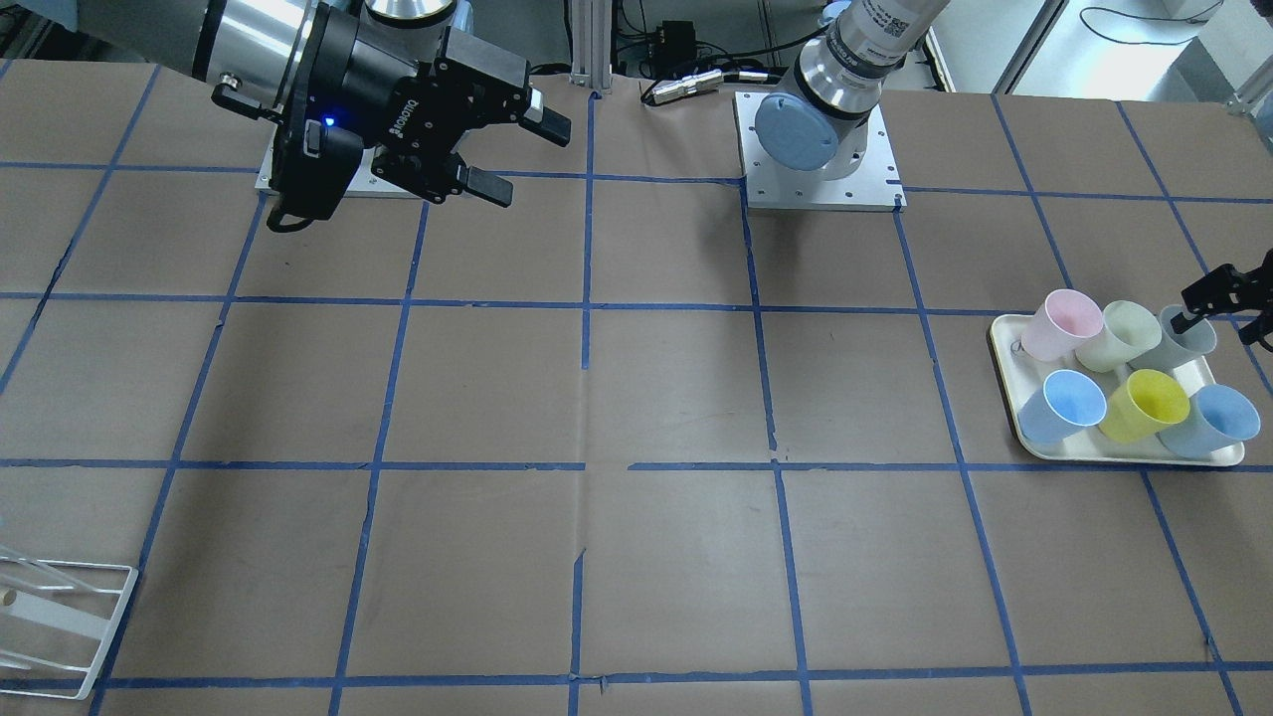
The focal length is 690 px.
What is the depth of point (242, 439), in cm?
84.8
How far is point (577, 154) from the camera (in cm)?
110.6
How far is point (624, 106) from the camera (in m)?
1.17
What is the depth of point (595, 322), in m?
0.95
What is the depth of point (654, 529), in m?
0.82
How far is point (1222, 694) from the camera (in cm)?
75.6
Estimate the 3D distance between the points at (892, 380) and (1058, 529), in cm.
26.2
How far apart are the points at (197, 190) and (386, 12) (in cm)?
42.5
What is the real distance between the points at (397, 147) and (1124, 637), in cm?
89.8
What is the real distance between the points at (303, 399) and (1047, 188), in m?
1.16
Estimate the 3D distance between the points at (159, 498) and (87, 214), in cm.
48.7
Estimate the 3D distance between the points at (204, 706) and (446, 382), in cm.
42.4
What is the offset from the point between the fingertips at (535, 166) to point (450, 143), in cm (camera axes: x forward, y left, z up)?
-3.7, 5.6, 0.6
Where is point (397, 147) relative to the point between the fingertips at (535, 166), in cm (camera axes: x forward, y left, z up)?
-3.1, 9.5, 0.5
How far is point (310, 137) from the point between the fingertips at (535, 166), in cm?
17.7
